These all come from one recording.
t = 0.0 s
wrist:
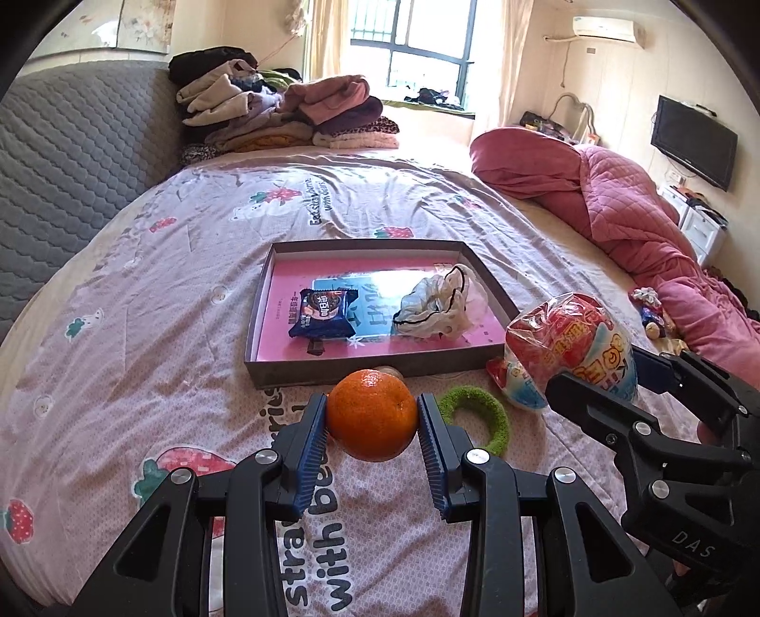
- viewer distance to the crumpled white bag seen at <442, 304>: 31.3 centimeters
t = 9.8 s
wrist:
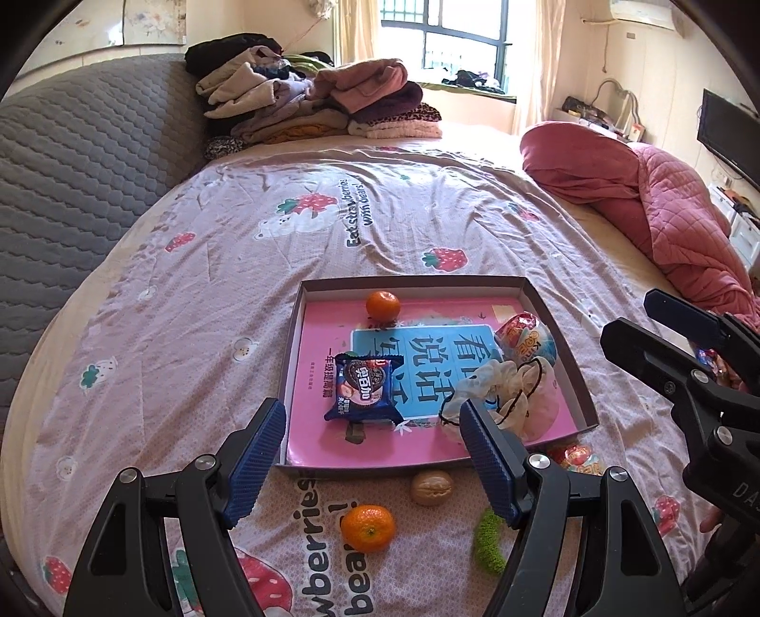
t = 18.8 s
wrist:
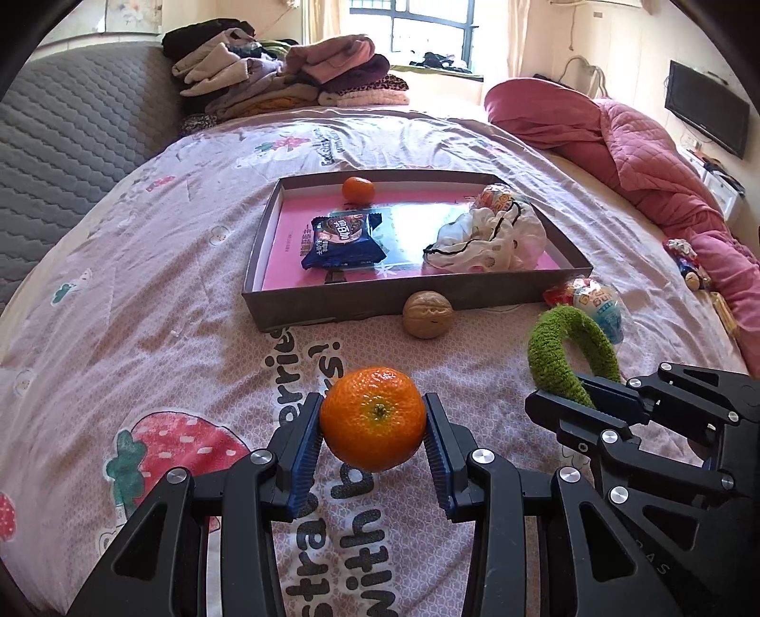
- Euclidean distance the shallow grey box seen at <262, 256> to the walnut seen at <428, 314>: 15.2 centimeters
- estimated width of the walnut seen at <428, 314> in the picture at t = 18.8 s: 3.5 centimeters
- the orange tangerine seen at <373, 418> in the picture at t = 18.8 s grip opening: 3.9 centimeters
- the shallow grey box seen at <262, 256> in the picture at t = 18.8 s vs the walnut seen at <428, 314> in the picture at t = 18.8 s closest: The walnut
